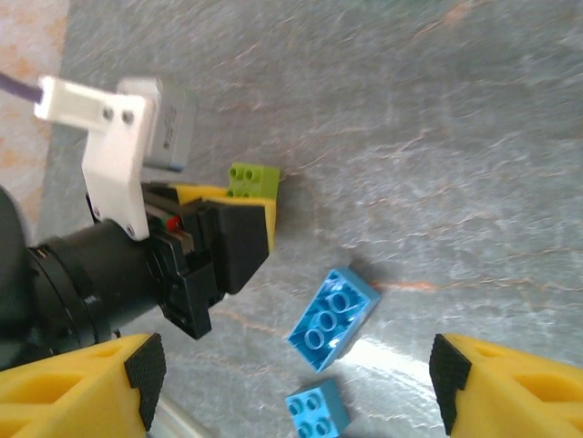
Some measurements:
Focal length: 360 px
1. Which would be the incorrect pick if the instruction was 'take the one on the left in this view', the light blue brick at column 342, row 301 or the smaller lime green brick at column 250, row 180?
the light blue brick
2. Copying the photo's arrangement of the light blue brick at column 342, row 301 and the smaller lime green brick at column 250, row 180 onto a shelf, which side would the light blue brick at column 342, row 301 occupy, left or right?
right
